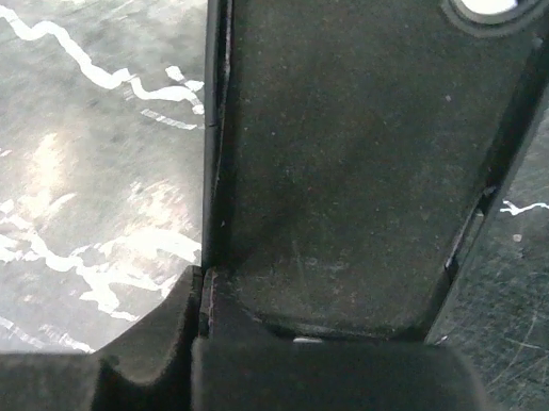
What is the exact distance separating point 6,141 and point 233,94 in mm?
77

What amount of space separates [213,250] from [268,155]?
0.133ft

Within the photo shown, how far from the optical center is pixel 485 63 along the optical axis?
0.376 feet

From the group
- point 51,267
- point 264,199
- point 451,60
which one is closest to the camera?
point 451,60

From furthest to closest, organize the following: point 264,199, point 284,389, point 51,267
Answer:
1. point 51,267
2. point 264,199
3. point 284,389

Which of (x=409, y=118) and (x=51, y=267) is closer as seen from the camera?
(x=409, y=118)

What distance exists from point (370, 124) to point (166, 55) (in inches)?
2.23

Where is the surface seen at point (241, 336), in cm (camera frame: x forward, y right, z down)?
(8.5, -0.6, 2.4)

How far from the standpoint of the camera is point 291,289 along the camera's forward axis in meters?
0.160

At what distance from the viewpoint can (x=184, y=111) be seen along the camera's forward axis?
13.0 cm

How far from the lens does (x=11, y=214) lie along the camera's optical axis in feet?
0.517

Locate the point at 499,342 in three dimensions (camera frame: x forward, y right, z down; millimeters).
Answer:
(165, 77, 47)

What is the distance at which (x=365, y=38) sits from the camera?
0.114 metres

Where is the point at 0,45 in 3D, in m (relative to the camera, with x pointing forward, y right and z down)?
(0.124, -0.077, -0.045)

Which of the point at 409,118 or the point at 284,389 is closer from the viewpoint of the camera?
the point at 284,389

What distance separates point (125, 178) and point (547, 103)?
117mm

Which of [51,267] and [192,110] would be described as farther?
[51,267]

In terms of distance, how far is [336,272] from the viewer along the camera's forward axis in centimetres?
15.4

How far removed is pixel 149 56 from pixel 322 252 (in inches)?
3.08

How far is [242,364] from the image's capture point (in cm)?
3.3

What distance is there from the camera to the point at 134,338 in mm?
83

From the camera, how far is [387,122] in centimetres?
12.5

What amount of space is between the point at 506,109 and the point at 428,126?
0.018 metres
